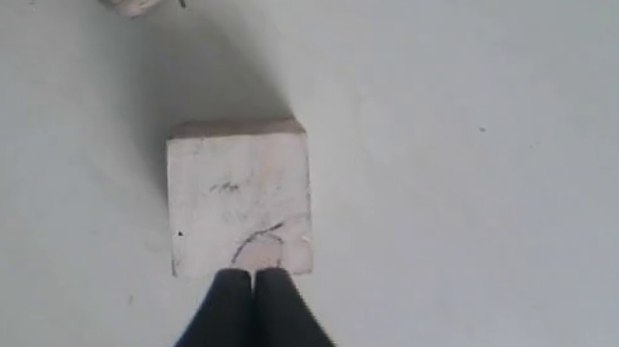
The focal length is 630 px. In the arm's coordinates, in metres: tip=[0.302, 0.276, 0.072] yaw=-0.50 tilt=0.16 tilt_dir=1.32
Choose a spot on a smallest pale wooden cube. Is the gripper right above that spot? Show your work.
Smallest pale wooden cube: pixel (239, 175)
Where the gripper would land: (252, 221)
Gap right in the image ≈ -0.004 m
Gap up in the image ≈ 0.012 m
Image right, in the arm's axes = (cos(yaw), sin(yaw)) = (cos(-0.50), sin(-0.50)) = (0.878, -0.479)
Image up, in the arm's axes = (-sin(yaw), cos(yaw)) = (0.479, 0.878)
Move = gap right · image right + gap up · image up = -0.004 · (0.878, -0.479) + 0.012 · (0.479, 0.878) = (0.002, 0.012) m
New position = tip + move = (0.302, 0.276) + (0.002, 0.012) = (0.304, 0.288) m
Distance to move = √(0.002² + 0.012²) = 0.012 m
Lined up (within 0.02 m)? 0.012 < 0.02, so yes
